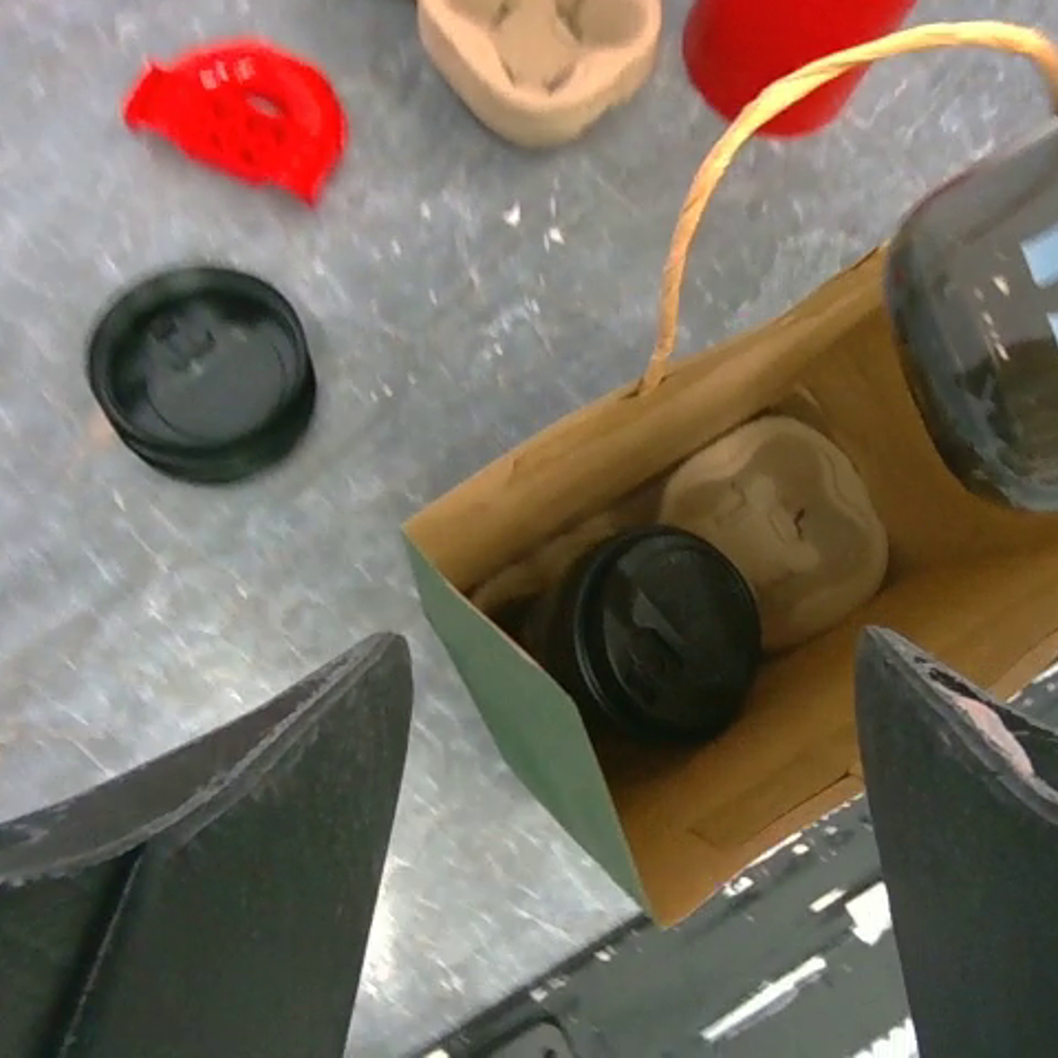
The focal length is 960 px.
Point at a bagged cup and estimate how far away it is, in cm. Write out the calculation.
Pixel: (664, 631)
Edge pixels: (582, 559), (737, 714)
Apparent size = √((737 − 582)² + (714 − 559)²) = 219 px
Physical size ≈ 8.7 cm
Distance from the camera = focal length × physical size ÷ apparent size = 960 × 8.7 ÷ 219 = 38.1 cm
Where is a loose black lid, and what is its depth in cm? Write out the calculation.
Pixel: (203, 402)
Edge pixels: (154, 273), (255, 474)
Apparent size = √((255 − 154)² + (474 − 273)²) = 225 px
Physical size ≈ 10.1 cm
Distance from the camera = focal length × physical size ÷ apparent size = 960 × 10.1 ÷ 225 = 43.1 cm
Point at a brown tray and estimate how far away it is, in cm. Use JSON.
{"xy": [796, 519], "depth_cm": 48.0}
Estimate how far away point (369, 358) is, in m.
0.487
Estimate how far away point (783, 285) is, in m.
0.542
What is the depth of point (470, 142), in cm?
51.5
